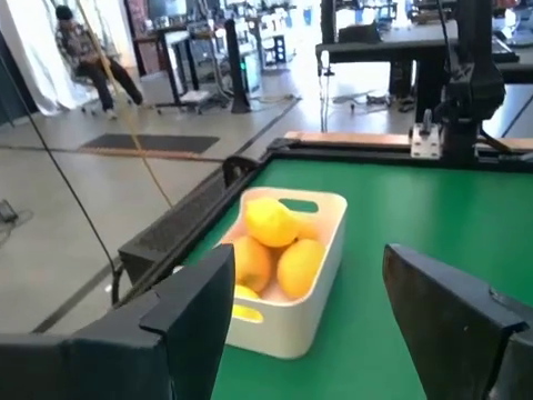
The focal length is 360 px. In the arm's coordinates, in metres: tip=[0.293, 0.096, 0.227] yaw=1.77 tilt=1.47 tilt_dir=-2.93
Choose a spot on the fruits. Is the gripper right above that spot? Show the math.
Fruits: at (274, 220)
Spot straight below the gripper: below the image
Error right in the image ≈ -0.030 m
Error up in the image ≈ 0.262 m
Image right, in the arm's axes = (cos(yaw), sin(yaw)) = (cos(1.77), sin(1.77)) = (-0.198, 0.980)
Image up, in the arm's axes = (-sin(yaw), cos(yaw)) = (-0.980, -0.198)
Move = error right * image right + error up * image up = -0.030 * (-0.198, 0.980) + 0.262 * (-0.980, -0.198) = (-0.251, -0.081) m
New position = tip + move = (0.293, 0.096) + (-0.251, -0.081) = (0.042, 0.015) m
Length of the move = sqrt((-0.251)^2 + (-0.081)^2) = 0.264 m
Lined up (within 0.02 m)? 0.264 >= 0.02, so no
